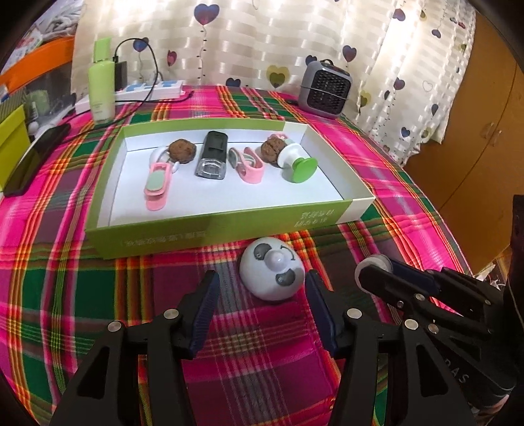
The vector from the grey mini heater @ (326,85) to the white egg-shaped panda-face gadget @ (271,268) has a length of 43 cm.
